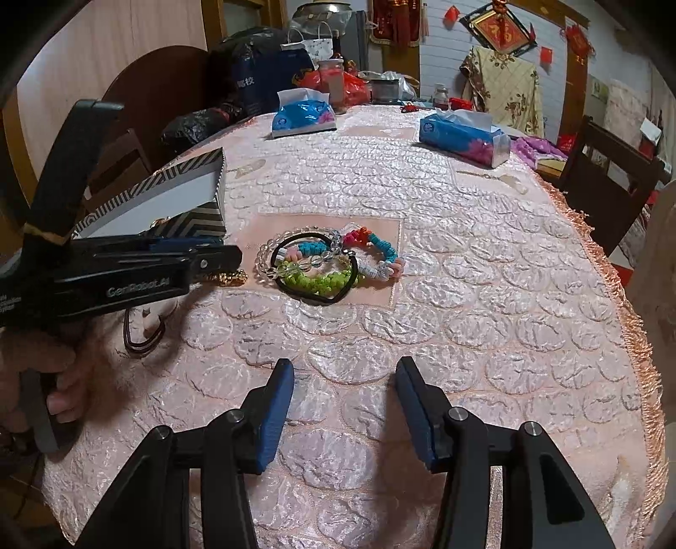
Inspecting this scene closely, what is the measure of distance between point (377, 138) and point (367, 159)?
124 millimetres

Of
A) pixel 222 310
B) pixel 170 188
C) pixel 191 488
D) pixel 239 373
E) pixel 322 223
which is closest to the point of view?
pixel 191 488

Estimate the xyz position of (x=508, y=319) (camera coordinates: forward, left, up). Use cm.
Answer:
(13.7, -10.4, -1.2)

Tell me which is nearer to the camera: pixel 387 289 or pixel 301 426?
pixel 301 426

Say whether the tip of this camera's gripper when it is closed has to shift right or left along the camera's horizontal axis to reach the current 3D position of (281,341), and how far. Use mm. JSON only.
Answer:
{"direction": "left", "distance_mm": 33}

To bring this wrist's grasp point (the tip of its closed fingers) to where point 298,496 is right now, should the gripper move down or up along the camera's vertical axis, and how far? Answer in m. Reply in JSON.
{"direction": "down", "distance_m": 0.047}

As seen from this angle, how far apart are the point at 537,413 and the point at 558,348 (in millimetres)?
49

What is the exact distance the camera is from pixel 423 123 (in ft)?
1.095

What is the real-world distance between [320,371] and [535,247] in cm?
20.6

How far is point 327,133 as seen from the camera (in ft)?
1.433

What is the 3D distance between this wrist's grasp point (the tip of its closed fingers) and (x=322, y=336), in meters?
0.023

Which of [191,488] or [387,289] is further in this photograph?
[387,289]

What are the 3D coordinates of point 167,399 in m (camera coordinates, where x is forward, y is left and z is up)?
(0.118, 0.100, -0.058)

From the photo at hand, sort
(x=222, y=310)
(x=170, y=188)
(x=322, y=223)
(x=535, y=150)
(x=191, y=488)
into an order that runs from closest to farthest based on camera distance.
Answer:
(x=191, y=488) < (x=222, y=310) < (x=322, y=223) < (x=170, y=188) < (x=535, y=150)

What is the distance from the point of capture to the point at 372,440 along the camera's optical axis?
0.103 m

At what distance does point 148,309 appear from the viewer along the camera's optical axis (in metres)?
0.164

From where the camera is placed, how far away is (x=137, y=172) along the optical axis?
679 millimetres

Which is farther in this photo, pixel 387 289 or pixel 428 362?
pixel 387 289

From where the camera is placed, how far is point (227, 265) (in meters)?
0.172

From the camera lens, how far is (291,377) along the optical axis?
0.385 feet

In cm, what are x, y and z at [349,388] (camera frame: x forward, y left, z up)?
(12.0, -0.5, -4.2)

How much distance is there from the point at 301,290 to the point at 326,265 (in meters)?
0.027

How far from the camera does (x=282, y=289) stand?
166 mm

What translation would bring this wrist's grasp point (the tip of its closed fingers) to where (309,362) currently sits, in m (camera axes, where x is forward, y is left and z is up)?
(0.002, 0.017, 0.004)

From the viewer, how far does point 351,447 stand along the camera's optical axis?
10.1 centimetres

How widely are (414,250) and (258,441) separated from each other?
0.525 feet

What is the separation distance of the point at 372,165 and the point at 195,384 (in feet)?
0.997
